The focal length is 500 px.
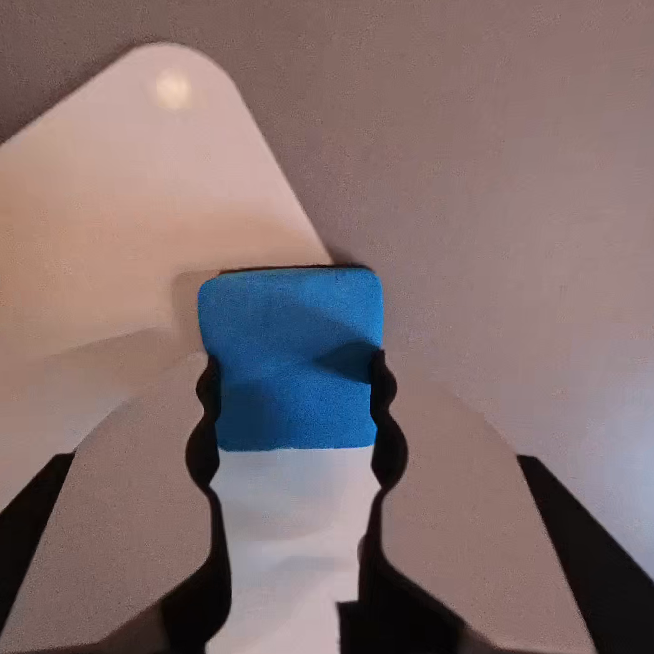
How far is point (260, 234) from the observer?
152 millimetres

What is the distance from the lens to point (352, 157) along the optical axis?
0.15m

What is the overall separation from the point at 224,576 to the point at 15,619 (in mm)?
28

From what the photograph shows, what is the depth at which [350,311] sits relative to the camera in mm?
136

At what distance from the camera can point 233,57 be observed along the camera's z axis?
0.14 m

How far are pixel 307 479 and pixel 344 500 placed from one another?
0.01 meters

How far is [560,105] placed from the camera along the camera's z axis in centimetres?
15.2

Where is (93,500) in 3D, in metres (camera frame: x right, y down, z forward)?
(-0.039, 0.029, 0.077)

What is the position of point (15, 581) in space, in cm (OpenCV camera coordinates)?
(-4.3, 3.5, 6.3)

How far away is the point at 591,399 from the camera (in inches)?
6.68

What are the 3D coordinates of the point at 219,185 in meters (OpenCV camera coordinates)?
(-0.031, -0.039, 0.148)

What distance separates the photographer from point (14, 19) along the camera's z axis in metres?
0.14

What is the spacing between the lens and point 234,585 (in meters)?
0.17

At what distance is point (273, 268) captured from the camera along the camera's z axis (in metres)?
0.14
